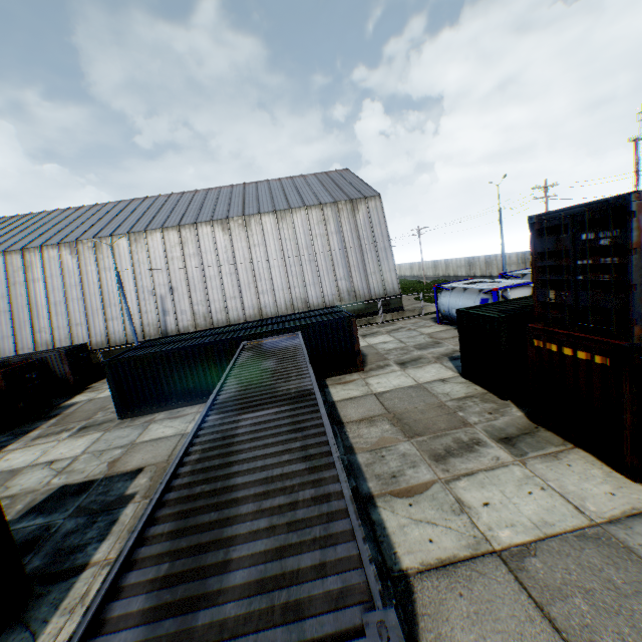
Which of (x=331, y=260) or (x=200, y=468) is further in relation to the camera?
(x=331, y=260)

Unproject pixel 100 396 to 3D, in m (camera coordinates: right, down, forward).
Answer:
(-13.84, 4.76, 20.17)

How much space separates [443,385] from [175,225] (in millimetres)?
26431

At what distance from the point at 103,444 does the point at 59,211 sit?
36254 millimetres

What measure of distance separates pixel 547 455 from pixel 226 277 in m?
26.0

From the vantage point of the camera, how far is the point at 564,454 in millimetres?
8031

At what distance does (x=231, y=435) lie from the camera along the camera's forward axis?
577 cm

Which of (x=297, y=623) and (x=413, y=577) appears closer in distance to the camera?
(x=297, y=623)

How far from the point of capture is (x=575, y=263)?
296 inches

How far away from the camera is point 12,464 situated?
12719 mm

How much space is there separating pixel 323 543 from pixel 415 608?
135 inches

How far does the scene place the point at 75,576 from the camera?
688 centimetres

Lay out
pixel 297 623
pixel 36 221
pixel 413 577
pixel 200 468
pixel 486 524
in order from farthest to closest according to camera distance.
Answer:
pixel 36 221 → pixel 486 524 → pixel 413 577 → pixel 200 468 → pixel 297 623

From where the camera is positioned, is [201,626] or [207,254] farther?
[207,254]

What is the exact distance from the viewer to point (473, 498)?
23.5 ft

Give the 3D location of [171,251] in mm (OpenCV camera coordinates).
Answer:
(-13293, -6180, 28453)

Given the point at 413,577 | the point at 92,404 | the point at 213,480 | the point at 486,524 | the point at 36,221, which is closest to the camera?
the point at 213,480

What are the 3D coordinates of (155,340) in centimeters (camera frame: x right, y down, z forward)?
(-1021, 121, 1986)

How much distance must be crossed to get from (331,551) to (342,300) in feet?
87.3

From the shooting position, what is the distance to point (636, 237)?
245 inches

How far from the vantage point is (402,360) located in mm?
17266

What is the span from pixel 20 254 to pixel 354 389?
3140 centimetres

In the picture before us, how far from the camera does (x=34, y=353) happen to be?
2405 cm
